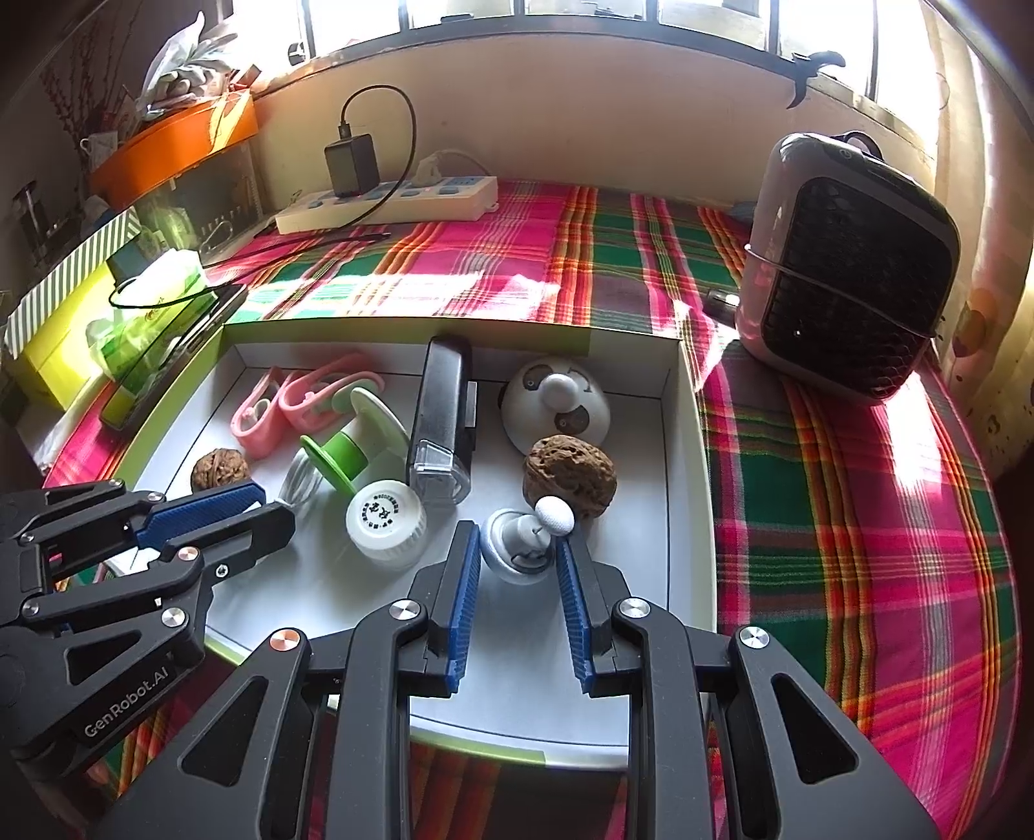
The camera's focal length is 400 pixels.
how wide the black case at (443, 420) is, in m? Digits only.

0.022

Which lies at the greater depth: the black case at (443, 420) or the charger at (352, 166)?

charger

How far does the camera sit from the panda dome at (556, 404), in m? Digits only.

0.144

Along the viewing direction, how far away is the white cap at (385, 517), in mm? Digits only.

121

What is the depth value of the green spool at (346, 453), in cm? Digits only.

13.5

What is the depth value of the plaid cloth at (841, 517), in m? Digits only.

0.130

